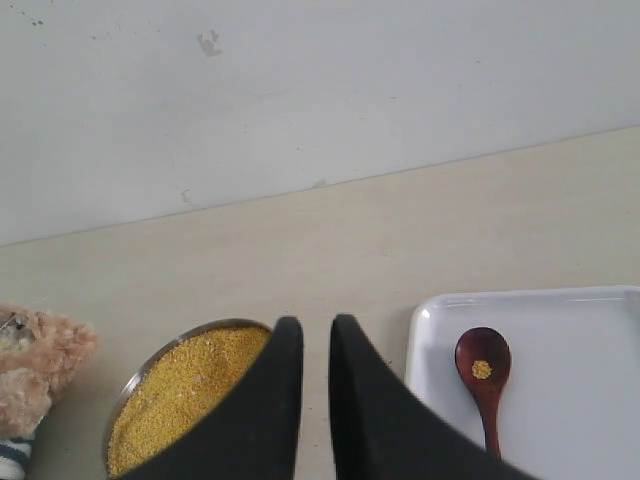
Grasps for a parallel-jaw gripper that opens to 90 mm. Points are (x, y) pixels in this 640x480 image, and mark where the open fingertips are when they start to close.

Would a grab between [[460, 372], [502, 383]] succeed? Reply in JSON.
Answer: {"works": false, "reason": "too_narrow"}

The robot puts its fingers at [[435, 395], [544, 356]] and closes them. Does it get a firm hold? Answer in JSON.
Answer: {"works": true}

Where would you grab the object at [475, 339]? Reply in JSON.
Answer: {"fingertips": [[431, 357], [537, 391]]}

